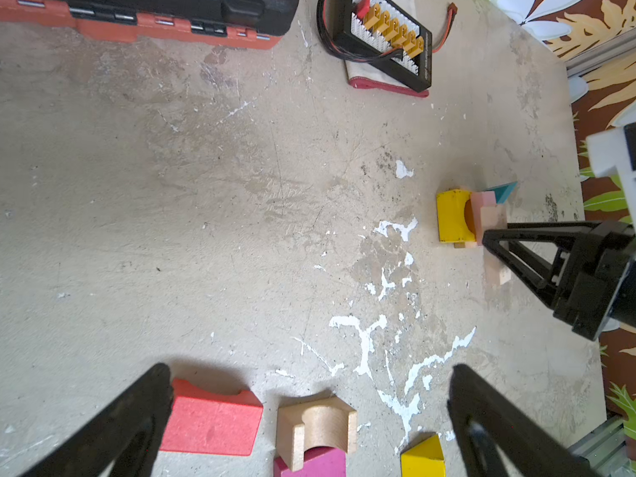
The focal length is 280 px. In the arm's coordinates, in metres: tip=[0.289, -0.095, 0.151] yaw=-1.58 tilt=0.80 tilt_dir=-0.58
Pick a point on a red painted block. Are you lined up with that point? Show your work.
Red painted block: at (212, 425)
Going straight down, the gripper lands at: (215, 325)
Error right in the image ≈ -0.006 m
Error up in the image ≈ -0.054 m
Image right, in the arm's axes = (cos(yaw), sin(yaw)) = (cos(-1.58), sin(-1.58)) = (-0.009, -1.000)
Image up, in the arm's axes = (-sin(yaw), cos(yaw)) = (1.000, -0.009)
Move = error right × image right + error up × image up = -0.006 × (-0.009, -1.000) + (-0.054) × (1.000, -0.009) = (-0.054, 0.006) m
Goal = tip + move = (0.289, -0.095) + (-0.054, 0.006) = (0.235, -0.089) m
Distance to move = √((-0.054)² + 0.006²) = 0.054 m
Lined up (within 0.02 m)? 0.054 ≥ 0.02, so no
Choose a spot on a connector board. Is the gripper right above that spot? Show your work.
Connector board: at (375, 27)
Going straight down, the gripper lands at: (215, 325)
Error right in the image ≈ 0.137 m
Error up in the image ≈ 0.272 m
Image right, in the arm's axes = (cos(yaw), sin(yaw)) = (cos(-1.58), sin(-1.58)) = (-0.009, -1.000)
Image up, in the arm's axes = (-sin(yaw), cos(yaw)) = (1.000, -0.009)
Move = error right × image right + error up × image up = 0.137 × (-0.009, -1.000) + 0.272 × (1.000, -0.009) = (0.271, -0.139) m
Goal = tip + move = (0.289, -0.095) + (0.271, -0.139) = (0.560, -0.234) m
Distance to move = √(0.271² + (-0.139)²) = 0.305 m
Lined up (within 0.02 m)? 0.305 ≥ 0.02, so no
